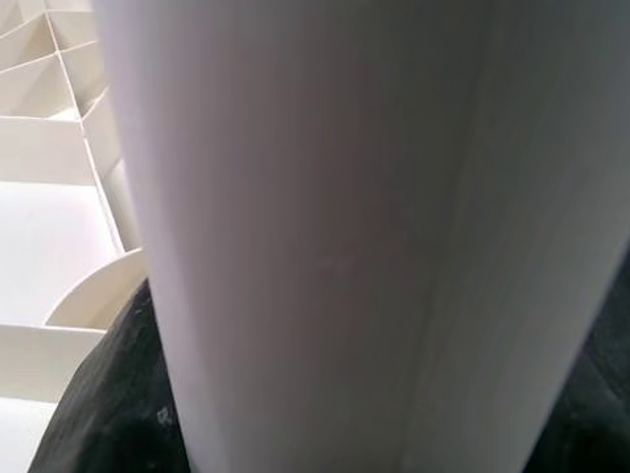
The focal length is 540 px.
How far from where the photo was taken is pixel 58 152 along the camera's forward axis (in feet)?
0.756

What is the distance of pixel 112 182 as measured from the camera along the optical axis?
229 mm

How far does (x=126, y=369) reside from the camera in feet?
0.202

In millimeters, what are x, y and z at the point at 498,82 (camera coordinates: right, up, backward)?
(14, 12, -43)

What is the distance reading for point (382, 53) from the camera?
42 millimetres

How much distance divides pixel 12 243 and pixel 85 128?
0.189ft

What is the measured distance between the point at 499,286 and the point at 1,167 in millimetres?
248

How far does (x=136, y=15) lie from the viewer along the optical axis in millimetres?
43

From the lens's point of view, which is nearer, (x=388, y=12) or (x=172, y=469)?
(x=388, y=12)

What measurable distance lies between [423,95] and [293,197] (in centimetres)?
1.4

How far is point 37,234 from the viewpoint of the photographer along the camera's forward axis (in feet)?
0.676

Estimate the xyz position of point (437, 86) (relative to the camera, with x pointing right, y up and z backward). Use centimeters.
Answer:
(1.0, 1.2, -4.3)

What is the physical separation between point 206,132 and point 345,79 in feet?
0.042

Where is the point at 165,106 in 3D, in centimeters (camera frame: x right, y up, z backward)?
(-1.3, 1.2, -4.6)

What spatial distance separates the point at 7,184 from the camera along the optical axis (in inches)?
9.34

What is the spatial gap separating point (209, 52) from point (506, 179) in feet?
0.090

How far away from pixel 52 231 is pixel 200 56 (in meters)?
0.191

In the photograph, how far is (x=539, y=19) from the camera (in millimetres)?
41

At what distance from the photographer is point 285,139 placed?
0.149 feet
